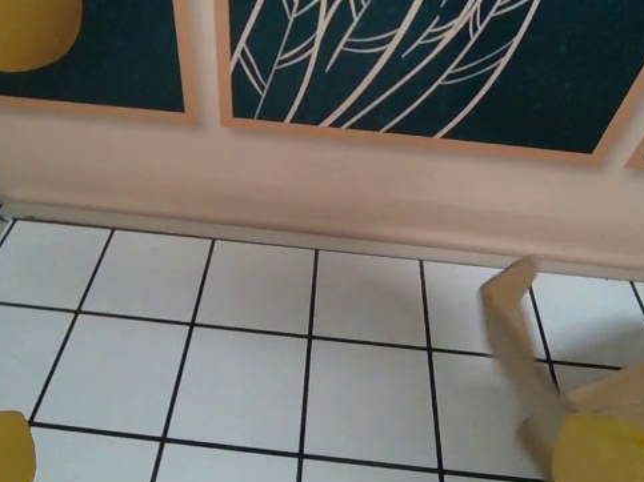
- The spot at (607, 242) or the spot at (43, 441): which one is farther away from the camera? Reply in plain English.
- The spot at (607, 242) is the more distant one.
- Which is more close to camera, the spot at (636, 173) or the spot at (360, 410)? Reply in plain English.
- the spot at (360, 410)
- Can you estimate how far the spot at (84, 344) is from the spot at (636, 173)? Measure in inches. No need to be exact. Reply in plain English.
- Close to 19 in.
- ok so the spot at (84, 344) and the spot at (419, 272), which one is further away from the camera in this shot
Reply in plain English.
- I think the spot at (419, 272).
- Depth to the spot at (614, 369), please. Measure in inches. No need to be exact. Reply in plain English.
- Maybe 18 in.
